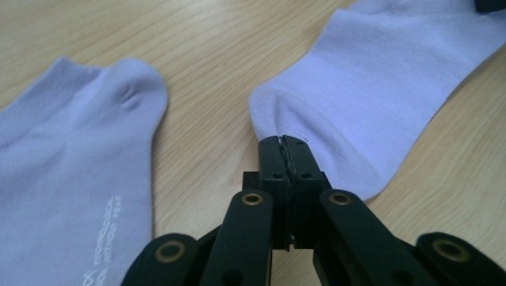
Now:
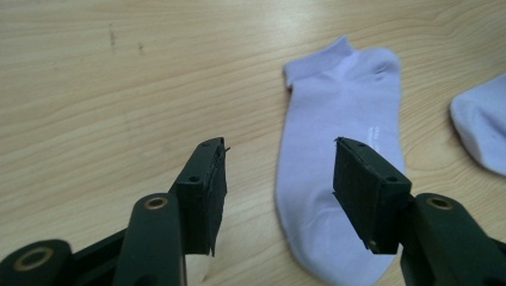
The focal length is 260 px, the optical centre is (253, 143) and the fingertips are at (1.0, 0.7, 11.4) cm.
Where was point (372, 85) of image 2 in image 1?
[122, 121]
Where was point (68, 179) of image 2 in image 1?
out of view
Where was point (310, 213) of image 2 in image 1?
out of view
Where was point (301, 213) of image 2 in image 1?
out of view
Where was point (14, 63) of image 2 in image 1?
out of view
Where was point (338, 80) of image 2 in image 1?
[63, 132]
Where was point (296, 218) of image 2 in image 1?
out of view
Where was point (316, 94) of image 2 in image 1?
[17, 175]
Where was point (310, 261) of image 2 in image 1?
out of view
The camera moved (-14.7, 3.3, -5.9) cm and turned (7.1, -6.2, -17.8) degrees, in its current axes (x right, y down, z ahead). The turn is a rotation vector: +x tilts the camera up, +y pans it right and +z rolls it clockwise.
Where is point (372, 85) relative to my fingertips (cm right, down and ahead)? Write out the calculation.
In image 1: (122, 121)
Lens distortion: small
With the camera's turn undone = (122, 121) rotated by (-7.1, 6.2, 17.8) degrees = (164, 120)
Disparity in x = 164 - 372 = -208 px
Pixels from centre = 164 - 253 = -89 px
Depth = (focal length * move right - pixels from centre * move ahead) / disparity = (260 * (-14.7) - (-89) * (-5.9)) / (-208) = (-3822 - 525.1) / (-208) = -4347.1 / (-208) = 20.9 cm
Right of the camera = (x - centre x) * depth / focal length = (372 - 253) * 20.9 / 260 = 9.6 cm
Down from the camera = (y - centre y) * depth / focal length = (85 - 143) * 20.9 / 260 = -4.7 cm
From the fingertips = (right, down, depth) - fingertips = (9.6, -4.7, 20.9) - (1.0, 0.7, 11.4) = (8.6, -5.4, 9.5) cm
Between the fingers? no
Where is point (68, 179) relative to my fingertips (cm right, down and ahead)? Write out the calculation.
In image 1: out of view, so can't triangulate
Estimated depth ≈ 15.3 cm
Right of the camera = (x - centre x) * depth / focal length = (68 - 253) * 15.3 / 260 = -10.9 cm
Down from the camera = (y - centre y) * depth / focal length = (179 - 143) * 15.3 / 260 = 2.1 cm
From the fingertips = (right, down, depth) - fingertips = (-10.9, 2.1, 15.3) - (1.0, 0.7, 11.4) = (-11.9, 1.4, 3.9) cm
Between the fingers? no
